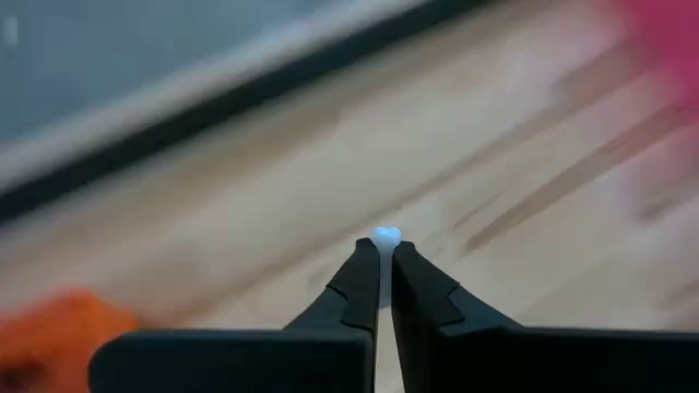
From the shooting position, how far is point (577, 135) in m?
0.230

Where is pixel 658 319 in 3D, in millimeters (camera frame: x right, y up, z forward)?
(184, -72, 210)

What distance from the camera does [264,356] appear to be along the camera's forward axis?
3.4 centimetres

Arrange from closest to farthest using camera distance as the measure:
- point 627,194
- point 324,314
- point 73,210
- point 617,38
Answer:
point 324,314, point 73,210, point 627,194, point 617,38

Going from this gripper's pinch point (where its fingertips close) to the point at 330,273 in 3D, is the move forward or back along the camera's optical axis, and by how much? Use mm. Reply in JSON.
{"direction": "forward", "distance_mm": 91}

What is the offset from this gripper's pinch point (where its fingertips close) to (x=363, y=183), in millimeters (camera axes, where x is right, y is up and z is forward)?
(-3, 28, 102)

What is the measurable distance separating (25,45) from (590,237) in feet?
1.185

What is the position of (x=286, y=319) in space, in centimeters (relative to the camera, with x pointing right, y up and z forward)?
(-3.6, -6.6, 19.4)

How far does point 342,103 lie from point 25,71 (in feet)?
0.615

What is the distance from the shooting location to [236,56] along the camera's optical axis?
208 millimetres

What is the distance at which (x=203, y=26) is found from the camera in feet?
0.704

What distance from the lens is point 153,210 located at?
19.9 cm

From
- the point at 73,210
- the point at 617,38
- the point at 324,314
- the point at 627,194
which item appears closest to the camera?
the point at 324,314

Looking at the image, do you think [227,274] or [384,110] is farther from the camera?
[384,110]

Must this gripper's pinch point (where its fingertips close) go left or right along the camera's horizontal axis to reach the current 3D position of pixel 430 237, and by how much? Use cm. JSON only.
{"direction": "right", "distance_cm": 3.7}

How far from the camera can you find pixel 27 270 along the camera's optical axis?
0.615ft

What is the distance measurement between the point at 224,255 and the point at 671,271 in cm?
27.0

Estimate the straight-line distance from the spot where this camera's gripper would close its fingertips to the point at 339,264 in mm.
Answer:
95

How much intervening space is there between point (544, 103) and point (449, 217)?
0.341 feet

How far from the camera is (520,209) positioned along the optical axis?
0.712 ft

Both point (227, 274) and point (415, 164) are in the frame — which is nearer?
point (227, 274)

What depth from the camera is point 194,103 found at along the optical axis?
0.655 ft

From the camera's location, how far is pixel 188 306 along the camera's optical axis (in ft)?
0.625

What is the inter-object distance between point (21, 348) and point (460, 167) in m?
0.246

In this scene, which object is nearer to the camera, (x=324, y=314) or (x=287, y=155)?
(x=324, y=314)

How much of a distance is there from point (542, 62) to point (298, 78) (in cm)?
16.5

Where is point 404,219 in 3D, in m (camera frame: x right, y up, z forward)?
(0.031, -0.012, 0.210)
